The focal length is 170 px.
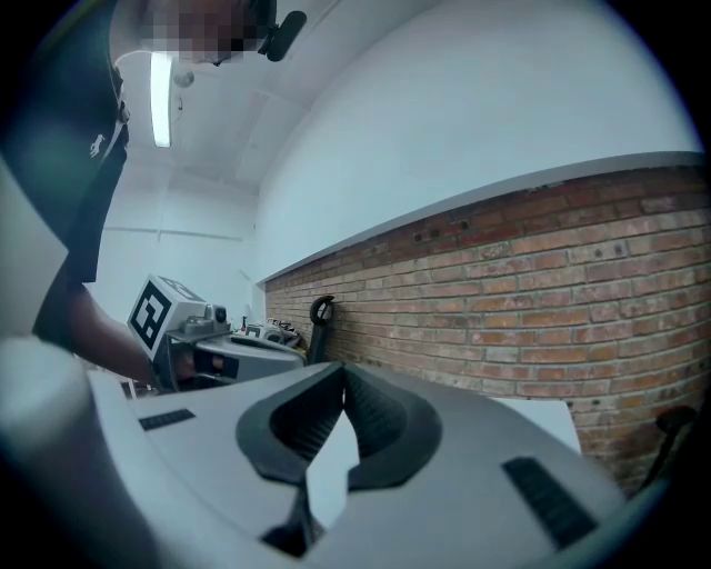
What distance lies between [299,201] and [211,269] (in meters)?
1.560

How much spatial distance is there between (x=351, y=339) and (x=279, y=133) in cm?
230.0

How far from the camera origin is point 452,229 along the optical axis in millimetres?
555

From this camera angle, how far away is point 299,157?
1.231 m

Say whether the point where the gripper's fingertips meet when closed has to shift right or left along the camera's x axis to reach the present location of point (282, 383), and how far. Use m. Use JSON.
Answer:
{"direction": "left", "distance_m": 0.028}

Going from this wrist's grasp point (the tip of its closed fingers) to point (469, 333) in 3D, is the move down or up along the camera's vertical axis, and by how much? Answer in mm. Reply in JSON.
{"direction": "down", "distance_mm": 121}

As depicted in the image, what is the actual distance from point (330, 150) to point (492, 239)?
102.3 centimetres

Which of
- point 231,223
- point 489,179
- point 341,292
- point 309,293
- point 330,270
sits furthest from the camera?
point 231,223

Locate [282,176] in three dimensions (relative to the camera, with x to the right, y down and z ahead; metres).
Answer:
(-0.711, -1.116, 1.491)

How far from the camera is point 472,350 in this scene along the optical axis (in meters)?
0.491

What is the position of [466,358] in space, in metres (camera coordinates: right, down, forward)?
(0.409, 0.265, 0.506)

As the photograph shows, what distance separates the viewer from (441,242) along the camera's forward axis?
0.587m

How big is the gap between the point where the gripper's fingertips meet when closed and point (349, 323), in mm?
859

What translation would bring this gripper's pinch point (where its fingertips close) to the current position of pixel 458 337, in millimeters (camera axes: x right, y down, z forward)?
(391, 139, 427)

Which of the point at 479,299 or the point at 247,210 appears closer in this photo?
the point at 479,299

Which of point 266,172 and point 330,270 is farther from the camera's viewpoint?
point 266,172

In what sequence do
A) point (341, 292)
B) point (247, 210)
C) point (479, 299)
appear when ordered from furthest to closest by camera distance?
point (247, 210), point (341, 292), point (479, 299)

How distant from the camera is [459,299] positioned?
0.539 m

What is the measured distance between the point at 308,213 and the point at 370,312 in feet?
2.457

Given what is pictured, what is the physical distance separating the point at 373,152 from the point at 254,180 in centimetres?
240.5

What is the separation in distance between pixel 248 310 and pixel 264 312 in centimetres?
22.6

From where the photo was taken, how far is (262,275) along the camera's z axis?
1773 millimetres

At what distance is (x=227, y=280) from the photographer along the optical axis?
6.182 ft

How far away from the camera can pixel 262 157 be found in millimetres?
1766

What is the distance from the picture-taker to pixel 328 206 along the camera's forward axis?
884mm

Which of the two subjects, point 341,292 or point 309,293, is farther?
point 309,293

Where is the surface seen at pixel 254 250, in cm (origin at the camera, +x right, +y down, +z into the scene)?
(-133.1, -46.4, 211.0)
